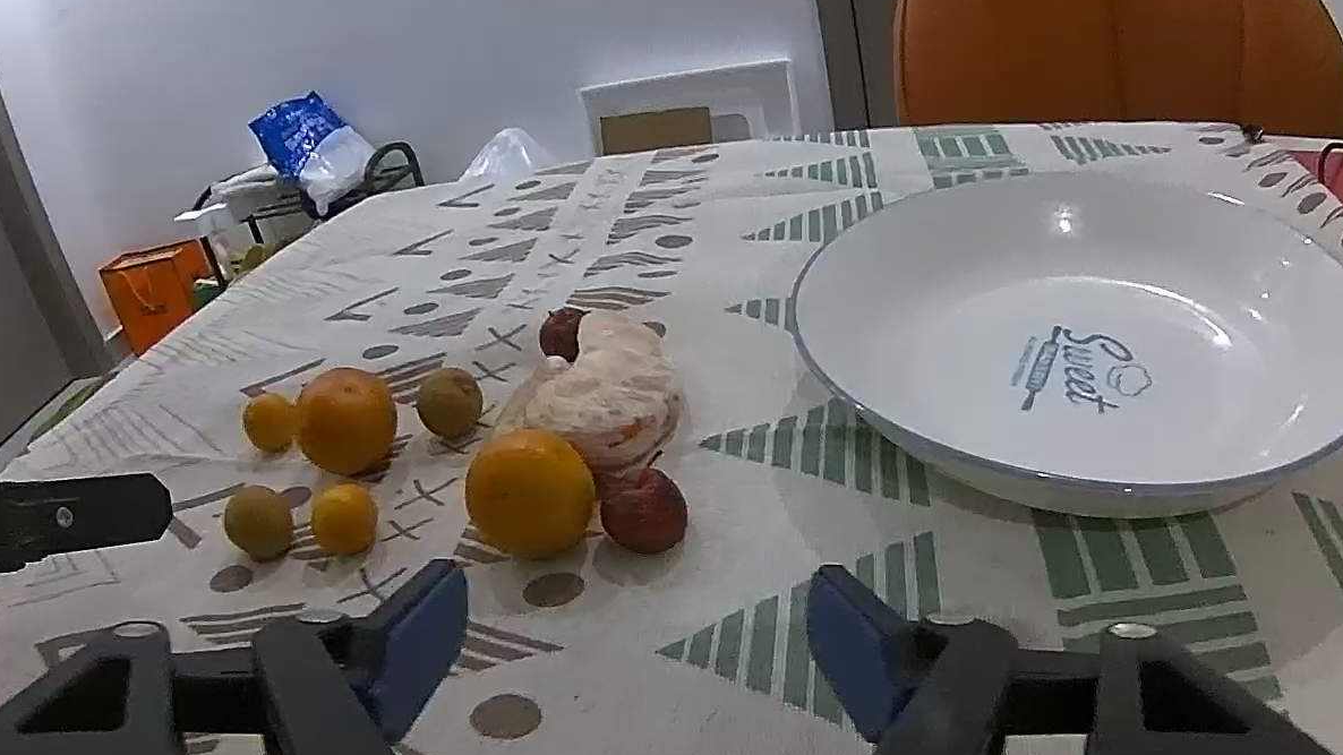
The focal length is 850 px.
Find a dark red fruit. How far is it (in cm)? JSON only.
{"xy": [644, 508], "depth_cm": 24.3}
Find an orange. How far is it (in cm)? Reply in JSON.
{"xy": [531, 494], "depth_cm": 24.5}
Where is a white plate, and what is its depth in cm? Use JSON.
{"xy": [1104, 345], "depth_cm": 27.7}
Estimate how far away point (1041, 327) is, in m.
0.295
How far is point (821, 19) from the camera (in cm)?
160.2
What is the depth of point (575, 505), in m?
0.248
